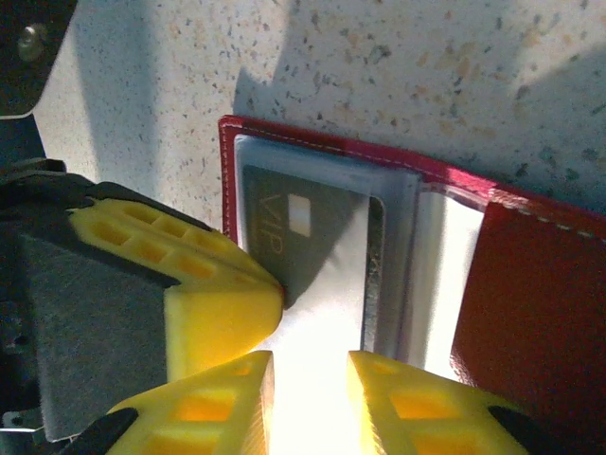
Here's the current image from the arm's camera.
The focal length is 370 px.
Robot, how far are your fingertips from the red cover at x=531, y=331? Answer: 50 mm
